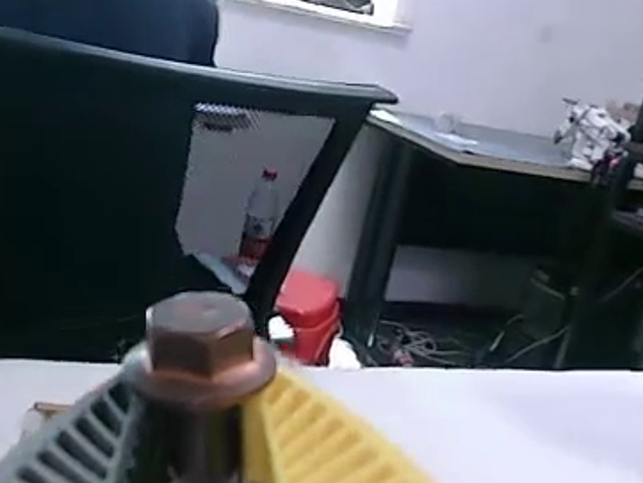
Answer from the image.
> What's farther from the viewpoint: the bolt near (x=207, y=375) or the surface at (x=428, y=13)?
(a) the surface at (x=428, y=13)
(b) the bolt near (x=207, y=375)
a
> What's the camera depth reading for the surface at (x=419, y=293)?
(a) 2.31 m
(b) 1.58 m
a
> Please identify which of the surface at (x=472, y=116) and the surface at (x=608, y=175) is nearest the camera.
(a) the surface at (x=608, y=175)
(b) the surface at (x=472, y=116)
a
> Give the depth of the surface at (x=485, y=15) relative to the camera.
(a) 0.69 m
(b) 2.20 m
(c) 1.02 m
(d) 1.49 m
b
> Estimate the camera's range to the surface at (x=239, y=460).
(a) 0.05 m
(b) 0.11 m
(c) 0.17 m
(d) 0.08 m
b
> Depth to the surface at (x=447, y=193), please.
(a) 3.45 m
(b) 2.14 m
b
